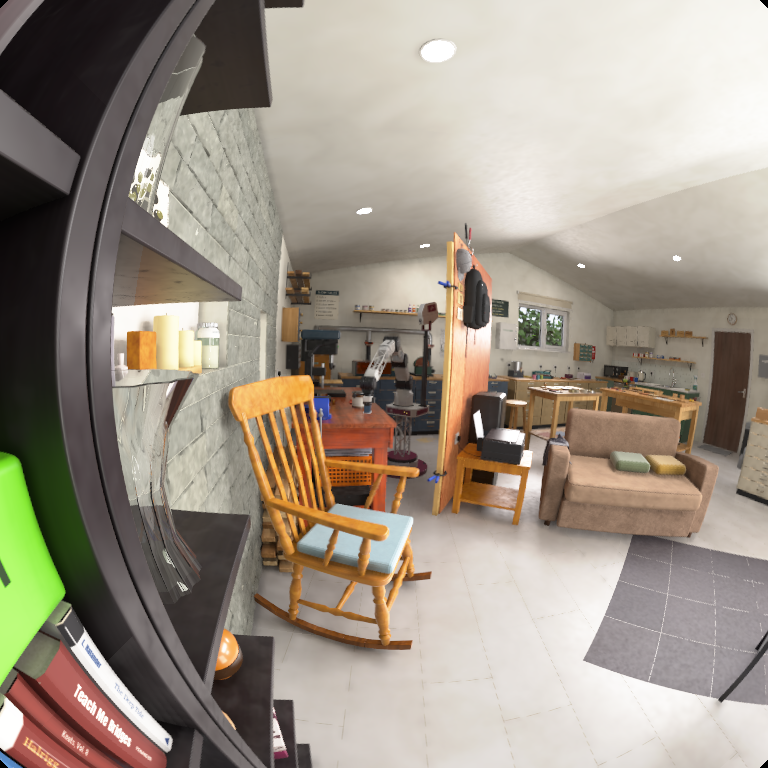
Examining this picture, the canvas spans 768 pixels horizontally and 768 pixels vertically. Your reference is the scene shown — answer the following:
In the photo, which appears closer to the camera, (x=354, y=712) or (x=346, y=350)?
(x=354, y=712)

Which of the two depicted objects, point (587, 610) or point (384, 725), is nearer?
point (384, 725)

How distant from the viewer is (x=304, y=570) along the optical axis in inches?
64.07

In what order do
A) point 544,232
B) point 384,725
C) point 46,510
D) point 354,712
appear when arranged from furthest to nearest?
point 544,232
point 354,712
point 384,725
point 46,510

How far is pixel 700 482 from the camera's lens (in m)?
1.488

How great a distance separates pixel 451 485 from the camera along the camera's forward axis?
2.602 meters

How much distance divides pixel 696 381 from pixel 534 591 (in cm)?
545.2

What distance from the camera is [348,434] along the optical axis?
1.916 m

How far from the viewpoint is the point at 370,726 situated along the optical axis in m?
0.681

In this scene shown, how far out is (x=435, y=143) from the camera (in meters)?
1.524

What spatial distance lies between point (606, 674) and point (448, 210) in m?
3.589

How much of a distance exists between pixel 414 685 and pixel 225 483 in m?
1.104

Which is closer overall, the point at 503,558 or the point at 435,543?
the point at 503,558

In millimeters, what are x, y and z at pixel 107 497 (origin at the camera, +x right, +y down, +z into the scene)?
(-124, 51, 101)

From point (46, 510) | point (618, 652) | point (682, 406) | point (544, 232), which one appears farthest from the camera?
point (544, 232)

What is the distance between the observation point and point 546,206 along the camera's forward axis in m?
2.771

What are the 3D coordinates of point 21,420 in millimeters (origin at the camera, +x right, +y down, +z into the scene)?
(-144, 15, 69)

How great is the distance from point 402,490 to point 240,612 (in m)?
0.941

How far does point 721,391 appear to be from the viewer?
3391mm

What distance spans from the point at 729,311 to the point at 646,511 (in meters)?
4.788

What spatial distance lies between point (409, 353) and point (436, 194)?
9.685 feet

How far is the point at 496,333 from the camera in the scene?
5.354 metres

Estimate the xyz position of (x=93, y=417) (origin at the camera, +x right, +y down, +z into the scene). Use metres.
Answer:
(-0.122, 0.014, 0.097)
